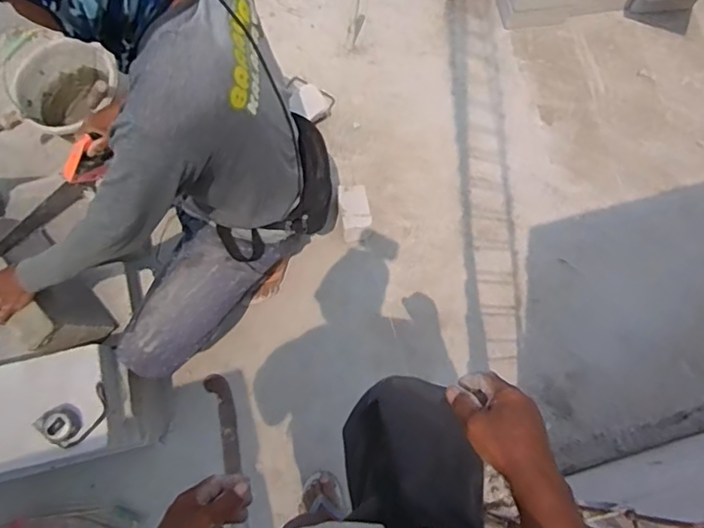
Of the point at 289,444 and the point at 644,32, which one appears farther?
the point at 644,32

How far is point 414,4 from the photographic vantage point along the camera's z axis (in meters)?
1.784

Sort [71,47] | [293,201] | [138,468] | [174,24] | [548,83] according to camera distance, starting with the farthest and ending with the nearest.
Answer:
[548,83] → [71,47] → [138,468] → [293,201] → [174,24]

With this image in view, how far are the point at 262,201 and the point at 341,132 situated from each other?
0.676 m

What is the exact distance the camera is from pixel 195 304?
1.121 m

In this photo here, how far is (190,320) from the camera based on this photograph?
44.15 inches

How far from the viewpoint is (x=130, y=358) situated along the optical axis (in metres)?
1.108

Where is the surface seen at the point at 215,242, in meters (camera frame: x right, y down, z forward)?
(-0.286, -0.045, 1.143)

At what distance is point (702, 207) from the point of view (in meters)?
1.566

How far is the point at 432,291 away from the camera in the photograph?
144.2 cm

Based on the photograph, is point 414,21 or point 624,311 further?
point 414,21

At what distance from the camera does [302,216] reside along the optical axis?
112.1 cm

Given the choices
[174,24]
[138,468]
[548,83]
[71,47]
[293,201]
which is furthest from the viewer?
[548,83]

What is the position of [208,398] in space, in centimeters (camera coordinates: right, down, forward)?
(-36.2, 33.9, 137.7)

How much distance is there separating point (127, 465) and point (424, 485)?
3.300ft

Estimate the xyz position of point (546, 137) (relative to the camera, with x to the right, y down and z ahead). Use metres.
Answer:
(0.577, -0.376, 1.620)

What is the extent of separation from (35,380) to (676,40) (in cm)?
205.0

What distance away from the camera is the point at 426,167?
5.173ft

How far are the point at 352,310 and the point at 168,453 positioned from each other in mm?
574

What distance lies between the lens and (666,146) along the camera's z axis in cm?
162.4

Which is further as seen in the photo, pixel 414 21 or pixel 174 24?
pixel 414 21

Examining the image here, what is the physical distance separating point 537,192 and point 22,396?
4.461 feet

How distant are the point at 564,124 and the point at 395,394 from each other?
3.980 feet
